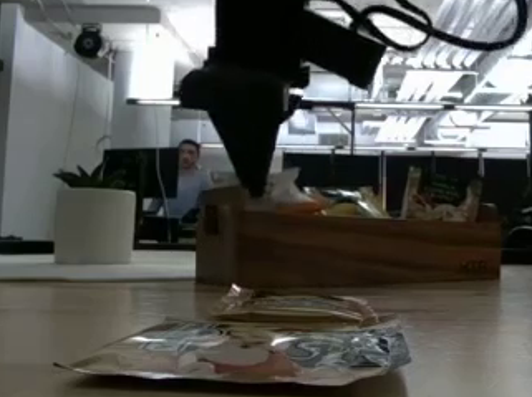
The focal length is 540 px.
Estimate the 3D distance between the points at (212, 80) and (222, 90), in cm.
0.7
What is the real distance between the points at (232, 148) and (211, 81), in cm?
9.5
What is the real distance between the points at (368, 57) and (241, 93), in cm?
9.9
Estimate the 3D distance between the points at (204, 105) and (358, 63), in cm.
10.8
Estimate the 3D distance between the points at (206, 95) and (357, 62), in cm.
10.6
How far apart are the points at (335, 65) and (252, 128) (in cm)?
7.1
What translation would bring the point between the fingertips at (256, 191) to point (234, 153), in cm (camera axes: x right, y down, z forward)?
-1.2, -2.7, -2.1
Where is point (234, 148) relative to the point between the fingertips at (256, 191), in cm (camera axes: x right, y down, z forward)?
-1.2, -3.0, -2.4
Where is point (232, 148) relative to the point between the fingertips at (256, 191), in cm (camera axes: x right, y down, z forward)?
-1.3, -3.0, -2.4
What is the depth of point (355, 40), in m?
0.338
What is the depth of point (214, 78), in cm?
27.9
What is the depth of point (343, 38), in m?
0.337
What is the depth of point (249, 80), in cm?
27.8
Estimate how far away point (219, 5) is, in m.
0.340
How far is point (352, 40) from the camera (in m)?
0.338
